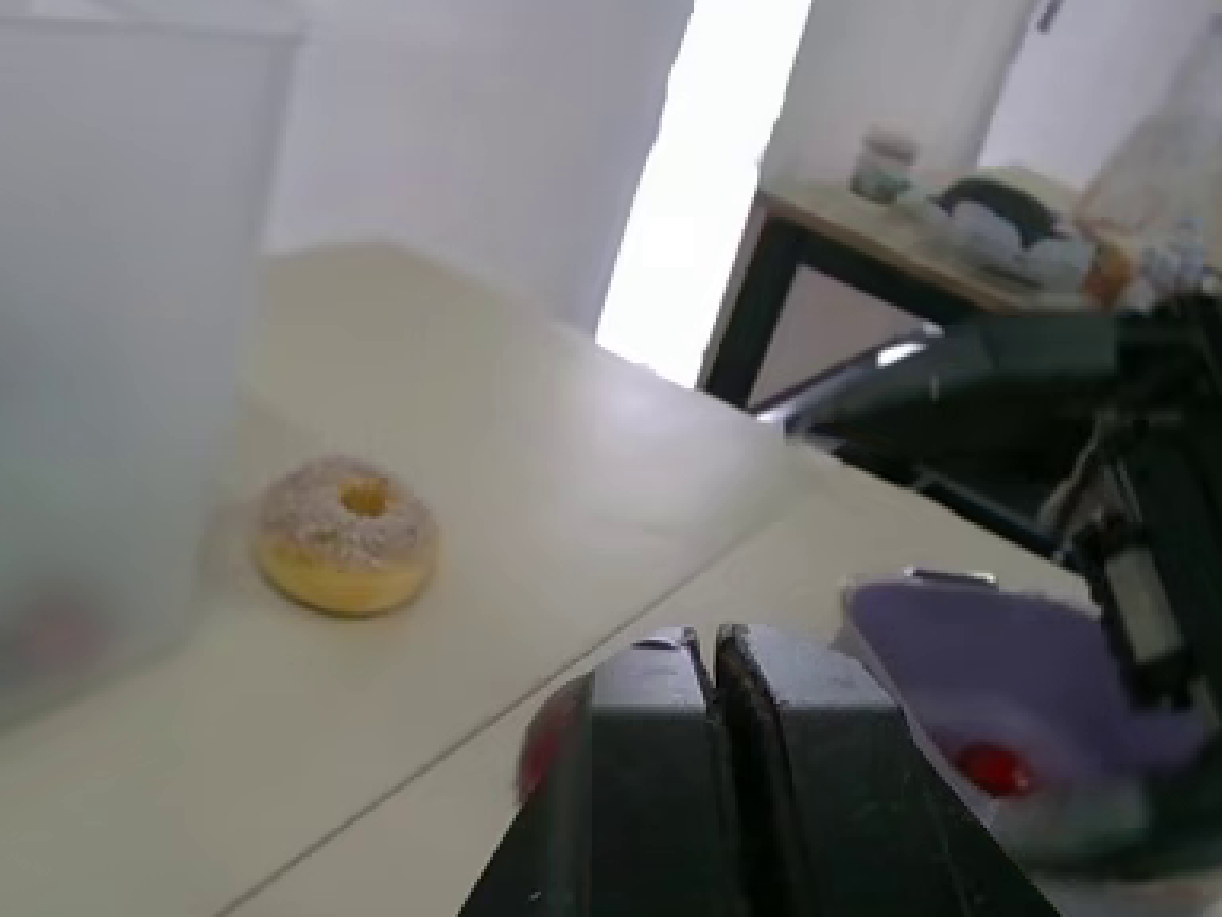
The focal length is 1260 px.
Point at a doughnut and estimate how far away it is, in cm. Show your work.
Location: (348, 542)
Edges: (256, 536), (437, 536)
Span in pixels = 437 - 256 = 181 px
Real span ~ 7.3 cm
Distance = focal length * real span / span in pixels = 1260 * 7.3 / 181 = 50.8 cm
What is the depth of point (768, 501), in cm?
71.5
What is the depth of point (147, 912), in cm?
35.7
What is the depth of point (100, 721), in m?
0.416
